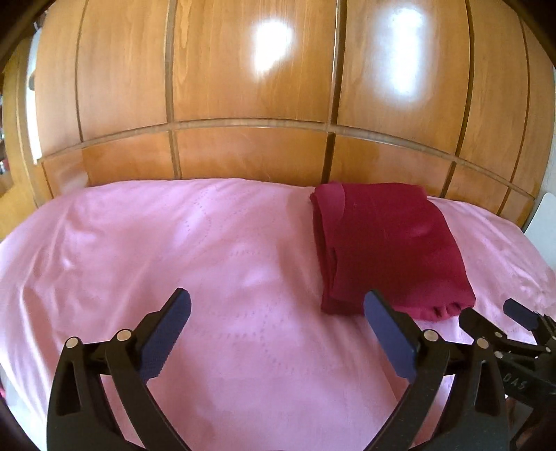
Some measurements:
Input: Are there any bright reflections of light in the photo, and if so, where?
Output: Yes, bright glare spots reflect off the shiny upper panels in the background.
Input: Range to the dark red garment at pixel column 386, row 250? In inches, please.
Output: The depth is 8.6in.
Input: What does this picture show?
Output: A folded dark red cloth item lies on a pink-covered surface in front of glossy wooden panels, with black gripper fingers in the foreground.
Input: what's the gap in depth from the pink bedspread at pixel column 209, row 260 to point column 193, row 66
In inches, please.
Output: by 3.0in
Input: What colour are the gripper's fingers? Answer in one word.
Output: Black
